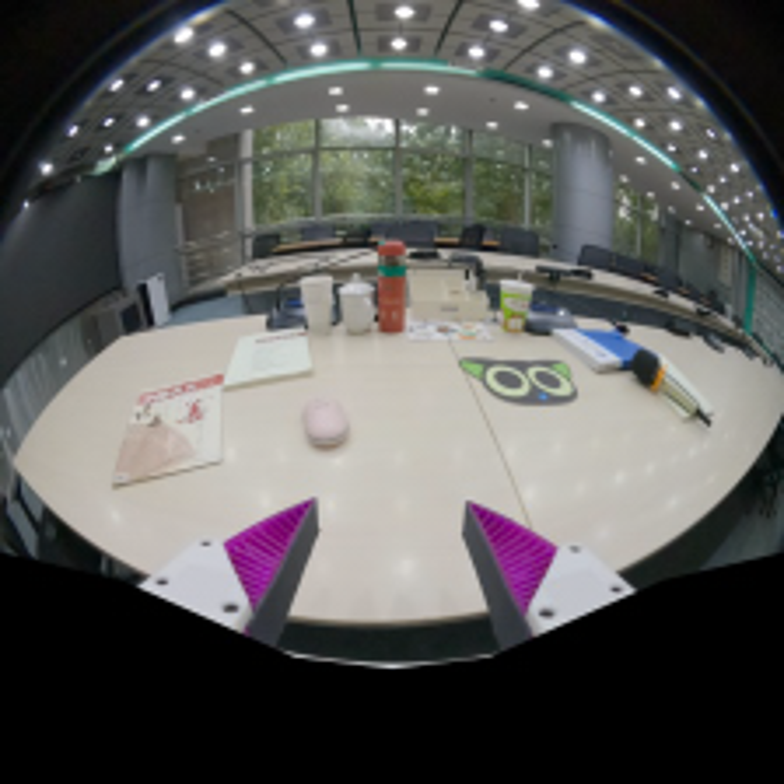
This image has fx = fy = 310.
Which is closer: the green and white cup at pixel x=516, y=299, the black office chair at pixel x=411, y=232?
The green and white cup.
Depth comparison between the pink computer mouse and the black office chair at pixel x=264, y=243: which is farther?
The black office chair.
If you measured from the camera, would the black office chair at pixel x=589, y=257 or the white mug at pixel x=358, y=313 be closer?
The white mug.
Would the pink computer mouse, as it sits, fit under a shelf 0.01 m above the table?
No.
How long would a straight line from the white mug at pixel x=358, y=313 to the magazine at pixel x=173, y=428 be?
Roughly 0.48 m.
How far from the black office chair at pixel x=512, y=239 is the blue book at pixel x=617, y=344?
Roughly 2.87 m.
